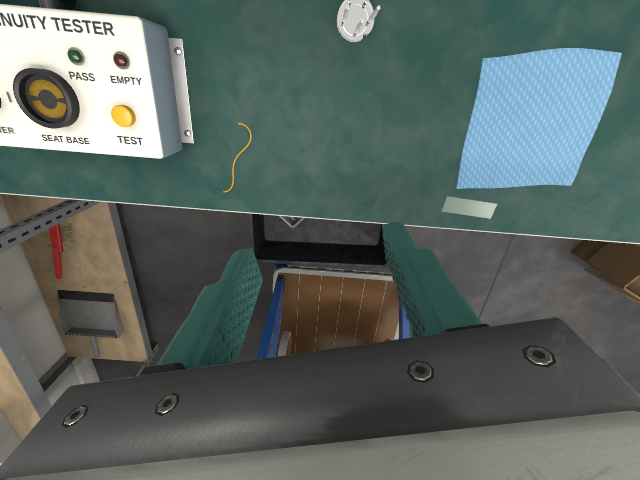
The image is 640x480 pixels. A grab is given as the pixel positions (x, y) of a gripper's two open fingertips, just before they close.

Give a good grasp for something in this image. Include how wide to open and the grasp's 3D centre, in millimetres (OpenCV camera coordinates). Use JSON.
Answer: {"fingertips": [[115, 92], [133, 137]], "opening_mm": 43, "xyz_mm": [-201, -128, 309]}

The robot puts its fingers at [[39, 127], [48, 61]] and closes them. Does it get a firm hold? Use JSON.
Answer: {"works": true}

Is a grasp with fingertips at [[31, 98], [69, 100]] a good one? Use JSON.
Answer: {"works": false, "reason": "too_narrow"}

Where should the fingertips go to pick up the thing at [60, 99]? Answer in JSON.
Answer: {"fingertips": [[32, 56], [66, 138]]}

